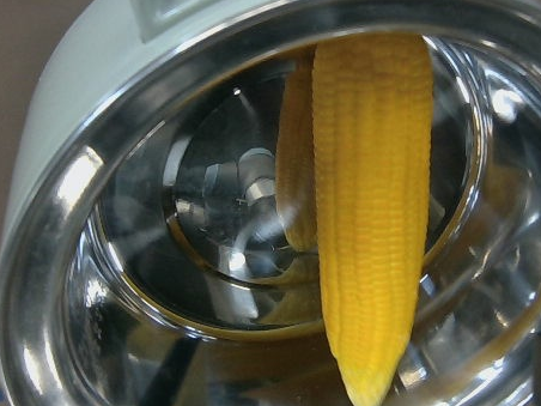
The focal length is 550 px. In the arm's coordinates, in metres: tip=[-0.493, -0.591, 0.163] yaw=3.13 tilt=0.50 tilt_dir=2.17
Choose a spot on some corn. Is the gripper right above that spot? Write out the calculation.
Corn: at (372, 79)
Where the gripper would land: (270, 153)
Error right in the picture ≈ 0.025 m
Error up in the picture ≈ 0.057 m
Picture right, in the arm's axes = (cos(yaw), sin(yaw)) = (cos(3.13), sin(3.13)) = (-1.000, 0.012)
Picture up, in the arm's axes = (-sin(yaw), cos(yaw)) = (-0.012, -1.000)
Move = error right × picture right + error up × picture up = 0.025 × (-1.000, 0.012) + 0.057 × (-0.012, -1.000) = (-0.026, -0.057) m
New position = tip + move = (-0.493, -0.591) + (-0.026, -0.057) = (-0.519, -0.648) m
Length of the move = √((-0.026)² + (-0.057)²) = 0.063 m
Lined up (within 0.02 m)? 0.063 ≥ 0.02, so no
